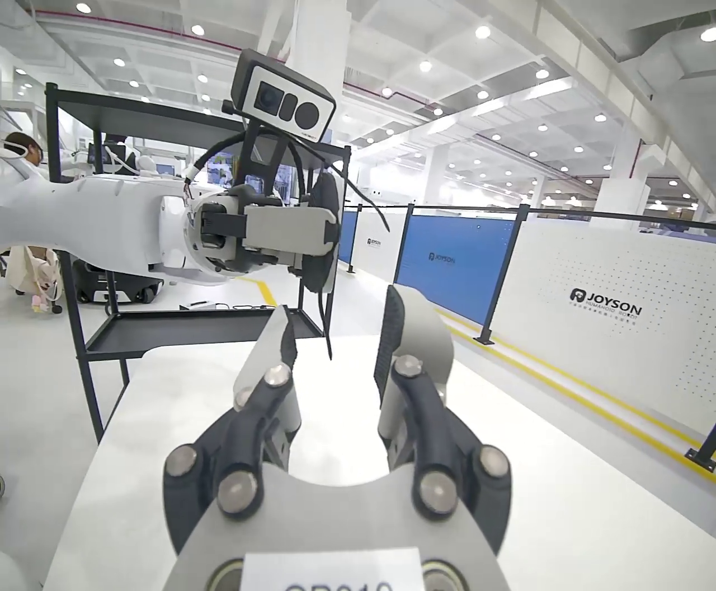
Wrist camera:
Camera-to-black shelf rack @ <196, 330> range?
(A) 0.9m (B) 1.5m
(A) 0.9m
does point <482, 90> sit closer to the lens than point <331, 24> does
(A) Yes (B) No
(B) No
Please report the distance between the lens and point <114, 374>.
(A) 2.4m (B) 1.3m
(B) 1.3m
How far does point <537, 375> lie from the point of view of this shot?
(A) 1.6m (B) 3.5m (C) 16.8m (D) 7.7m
(A) 1.6m
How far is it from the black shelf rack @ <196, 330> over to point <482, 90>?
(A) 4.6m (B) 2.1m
(A) 4.6m
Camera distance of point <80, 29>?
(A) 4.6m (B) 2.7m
(B) 2.7m
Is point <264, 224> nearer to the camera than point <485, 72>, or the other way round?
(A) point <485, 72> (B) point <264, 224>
(B) point <264, 224>
